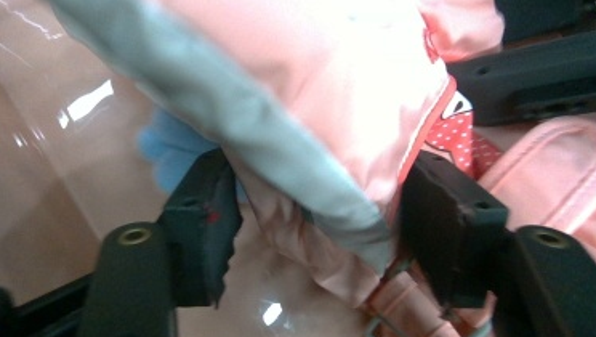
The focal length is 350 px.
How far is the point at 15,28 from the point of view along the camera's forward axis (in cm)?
13.7

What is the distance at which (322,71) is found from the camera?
0.09 meters

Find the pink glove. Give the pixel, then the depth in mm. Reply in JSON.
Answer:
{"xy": [324, 74], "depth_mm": 87}

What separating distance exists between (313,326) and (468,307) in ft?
0.31

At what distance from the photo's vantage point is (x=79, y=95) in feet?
0.46

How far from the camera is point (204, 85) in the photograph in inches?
2.56

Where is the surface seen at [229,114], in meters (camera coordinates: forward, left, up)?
(0.069, 0.014, 0.011)

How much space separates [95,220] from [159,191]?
2.7cm

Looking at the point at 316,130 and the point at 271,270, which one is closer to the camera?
the point at 316,130

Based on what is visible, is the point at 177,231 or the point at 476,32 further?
the point at 476,32

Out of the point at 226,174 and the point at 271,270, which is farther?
the point at 271,270

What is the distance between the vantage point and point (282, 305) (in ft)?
0.51

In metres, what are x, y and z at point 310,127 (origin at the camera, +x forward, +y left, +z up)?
(0.079, -0.003, 0.009)

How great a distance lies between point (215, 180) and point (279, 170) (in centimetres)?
2.0

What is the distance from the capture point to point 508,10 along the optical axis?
0.12 metres

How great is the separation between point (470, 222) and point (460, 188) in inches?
0.44

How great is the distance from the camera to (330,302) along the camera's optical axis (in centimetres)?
16.2

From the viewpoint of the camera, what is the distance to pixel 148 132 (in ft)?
0.47
